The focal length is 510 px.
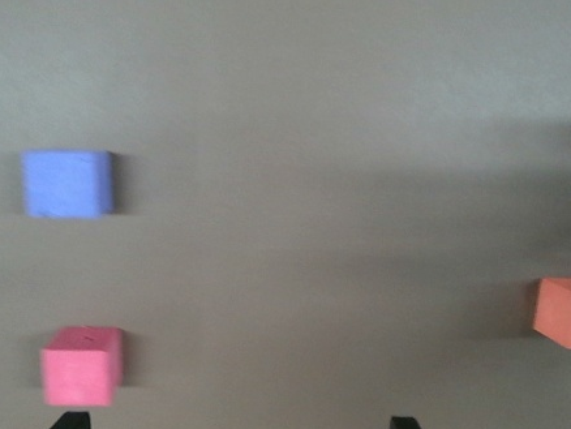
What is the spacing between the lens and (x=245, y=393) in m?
0.560

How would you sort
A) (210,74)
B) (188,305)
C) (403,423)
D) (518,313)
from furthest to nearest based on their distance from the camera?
(518,313) → (188,305) → (210,74) → (403,423)

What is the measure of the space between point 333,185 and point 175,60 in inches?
7.85

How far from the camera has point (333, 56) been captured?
51.3 cm

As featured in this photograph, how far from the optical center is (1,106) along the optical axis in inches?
19.04

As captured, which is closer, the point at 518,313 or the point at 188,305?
the point at 188,305

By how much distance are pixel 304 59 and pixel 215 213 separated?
0.177 meters

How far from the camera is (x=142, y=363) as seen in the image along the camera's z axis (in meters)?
0.540

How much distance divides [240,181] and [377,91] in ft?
0.544

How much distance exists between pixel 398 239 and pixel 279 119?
0.180 metres

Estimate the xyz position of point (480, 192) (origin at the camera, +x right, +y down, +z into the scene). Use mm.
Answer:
(210, -23, 554)

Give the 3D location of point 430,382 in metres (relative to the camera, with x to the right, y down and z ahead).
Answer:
(0.171, 0.198, 0.584)

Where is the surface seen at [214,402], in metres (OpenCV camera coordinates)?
(-0.081, 0.213, 0.557)

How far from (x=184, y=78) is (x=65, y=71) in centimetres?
11.2

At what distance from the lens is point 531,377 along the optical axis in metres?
0.598

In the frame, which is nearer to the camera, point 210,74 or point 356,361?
point 210,74

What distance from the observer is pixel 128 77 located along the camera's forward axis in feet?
1.618

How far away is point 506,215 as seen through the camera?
562 mm

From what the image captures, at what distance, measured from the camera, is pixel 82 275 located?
517 millimetres

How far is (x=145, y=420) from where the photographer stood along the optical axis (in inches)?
21.69

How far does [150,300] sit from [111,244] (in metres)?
0.072

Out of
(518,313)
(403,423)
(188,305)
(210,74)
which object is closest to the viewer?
(403,423)

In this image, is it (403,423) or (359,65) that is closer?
(403,423)
